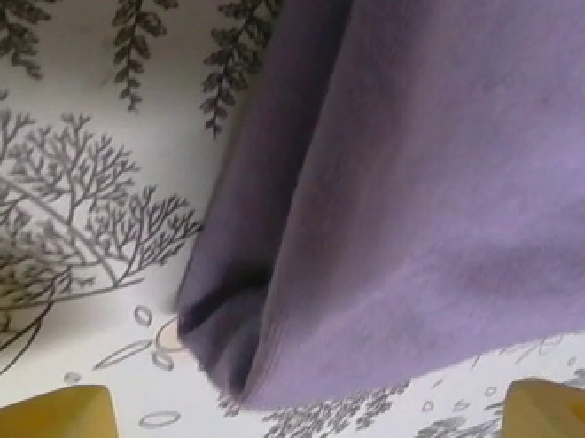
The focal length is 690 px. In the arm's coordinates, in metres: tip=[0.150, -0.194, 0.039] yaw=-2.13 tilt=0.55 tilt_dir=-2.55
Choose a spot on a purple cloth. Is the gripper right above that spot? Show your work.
Purple cloth: at (557, 105)
Going straight down, the gripper lands at: (283, 371)
Error right in the image ≈ 0.054 m
Error up in the image ≈ 0.023 m
Image right, in the arm's axes = (cos(yaw), sin(yaw)) = (cos(-2.13), sin(-2.13)) = (-0.531, -0.848)
Image up, in the arm's axes = (-sin(yaw), cos(yaw)) = (0.848, -0.531)
Move = error right × image right + error up × image up = 0.054 × (-0.531, -0.848) + 0.023 × (0.848, -0.531) = (-0.009, -0.058) m
Goal = tip + move = (0.150, -0.194) + (-0.009, -0.058) = (0.141, -0.252) m
Length of the move = √((-0.009)² + (-0.058)²) = 0.059 m
Lined up (within 0.02 m)? 0.059 ≥ 0.02, so no
